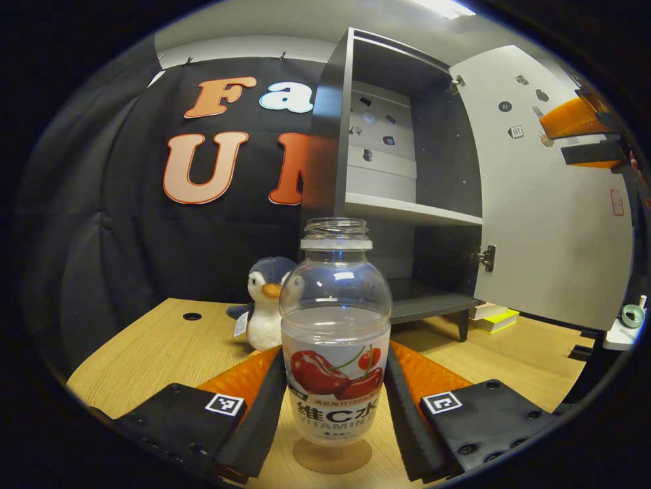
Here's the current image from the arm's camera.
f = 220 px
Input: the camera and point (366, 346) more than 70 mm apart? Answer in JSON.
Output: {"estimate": true}
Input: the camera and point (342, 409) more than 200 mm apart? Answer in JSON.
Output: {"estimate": false}
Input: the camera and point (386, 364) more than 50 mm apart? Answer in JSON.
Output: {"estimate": true}
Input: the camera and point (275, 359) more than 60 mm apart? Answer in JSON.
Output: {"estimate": true}
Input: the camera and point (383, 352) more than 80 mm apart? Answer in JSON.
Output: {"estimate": true}
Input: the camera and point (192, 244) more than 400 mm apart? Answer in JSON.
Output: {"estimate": true}
